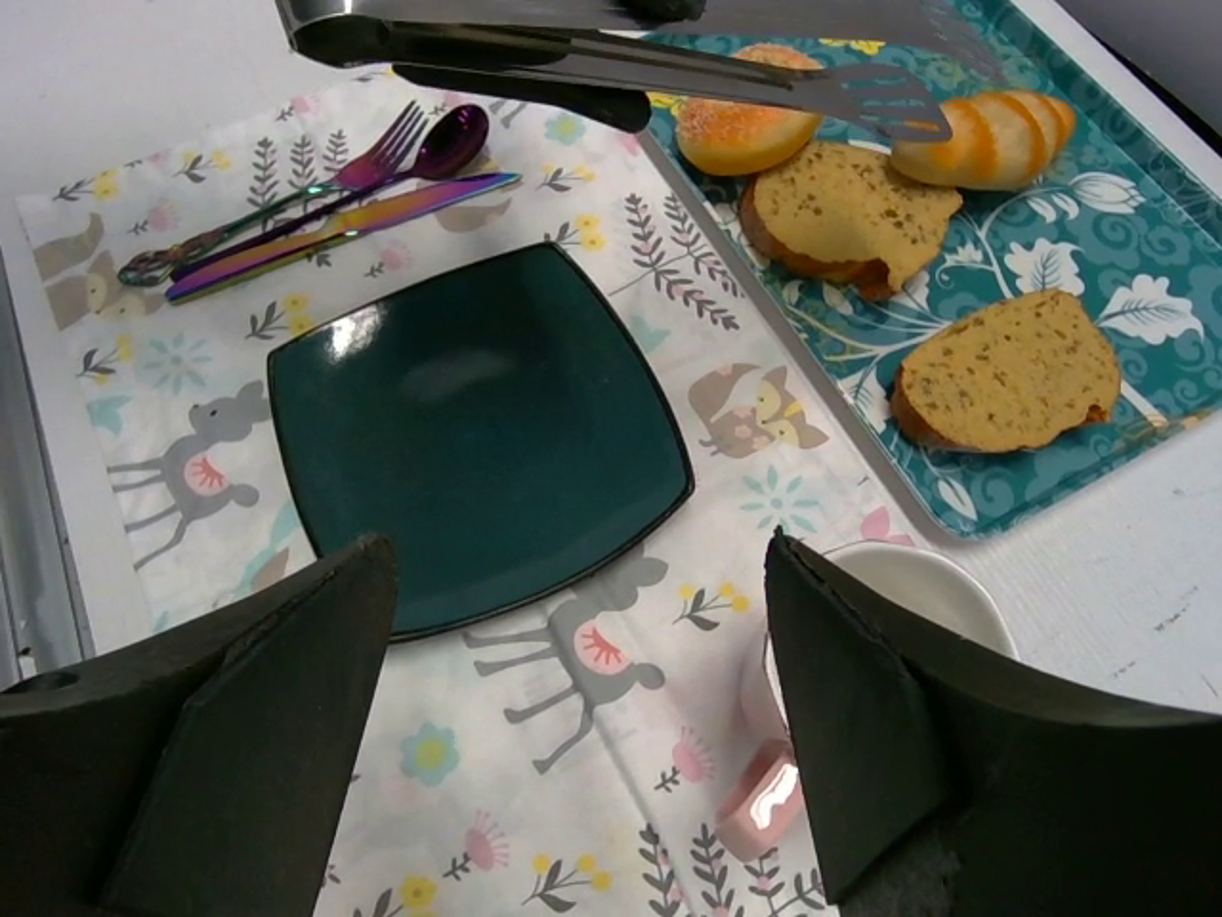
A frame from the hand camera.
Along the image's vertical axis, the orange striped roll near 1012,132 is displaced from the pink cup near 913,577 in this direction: up.
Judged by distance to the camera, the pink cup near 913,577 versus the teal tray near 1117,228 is closer.
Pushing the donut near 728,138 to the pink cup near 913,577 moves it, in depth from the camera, closer
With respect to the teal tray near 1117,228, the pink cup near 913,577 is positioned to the left in the frame.
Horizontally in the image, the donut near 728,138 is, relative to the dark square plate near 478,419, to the right.
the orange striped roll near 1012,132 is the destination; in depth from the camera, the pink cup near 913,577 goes farther
